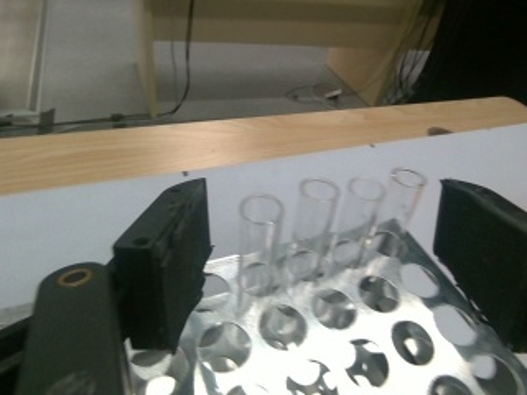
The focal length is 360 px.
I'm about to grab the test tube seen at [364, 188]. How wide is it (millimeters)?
13 millimeters

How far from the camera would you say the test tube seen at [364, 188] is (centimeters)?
14.5 centimeters

